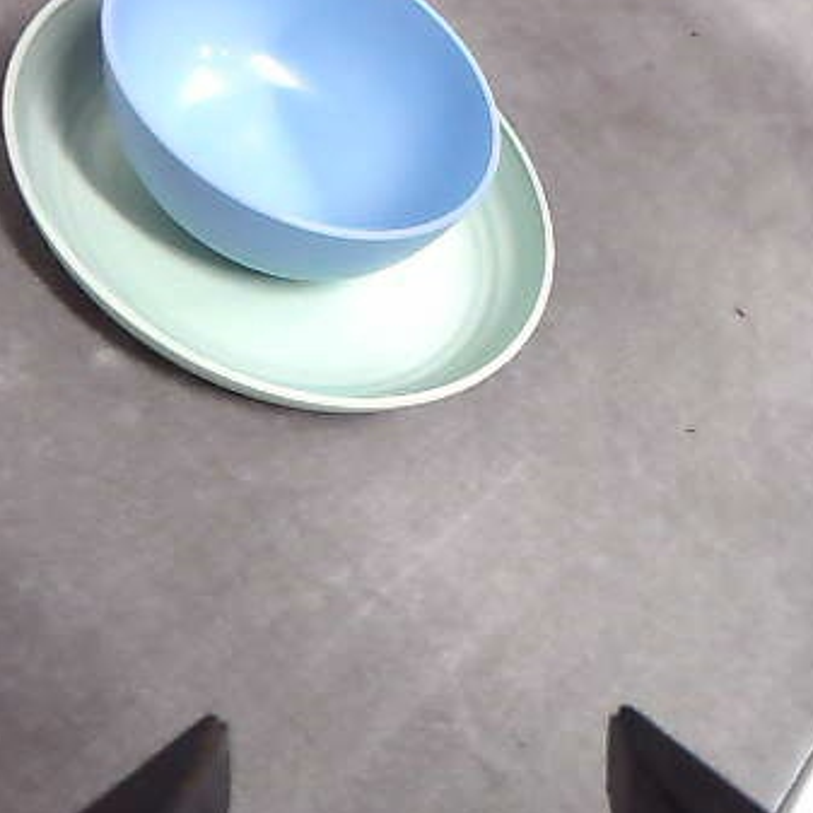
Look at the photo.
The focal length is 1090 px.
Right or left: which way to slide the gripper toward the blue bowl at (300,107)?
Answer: left
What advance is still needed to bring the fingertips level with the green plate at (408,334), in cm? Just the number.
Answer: 28.8
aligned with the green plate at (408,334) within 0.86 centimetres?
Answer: No
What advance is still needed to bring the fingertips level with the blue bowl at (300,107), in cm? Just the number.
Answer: 34.1
